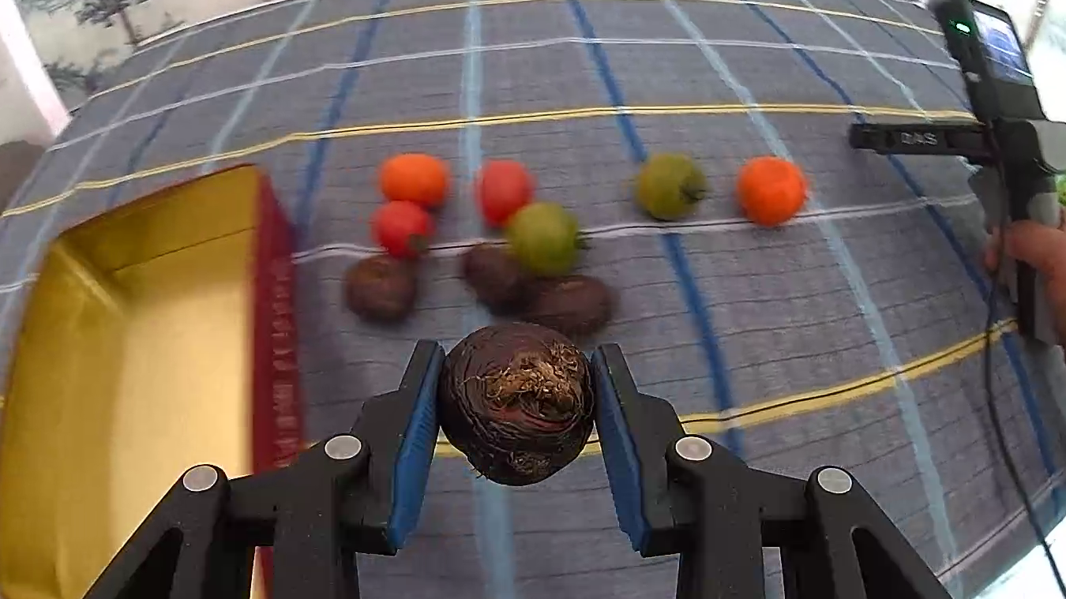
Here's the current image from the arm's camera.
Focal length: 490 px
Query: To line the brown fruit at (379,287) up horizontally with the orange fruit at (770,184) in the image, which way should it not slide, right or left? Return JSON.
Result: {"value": "left"}
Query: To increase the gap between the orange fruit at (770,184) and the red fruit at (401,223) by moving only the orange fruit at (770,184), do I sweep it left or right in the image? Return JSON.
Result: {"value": "right"}
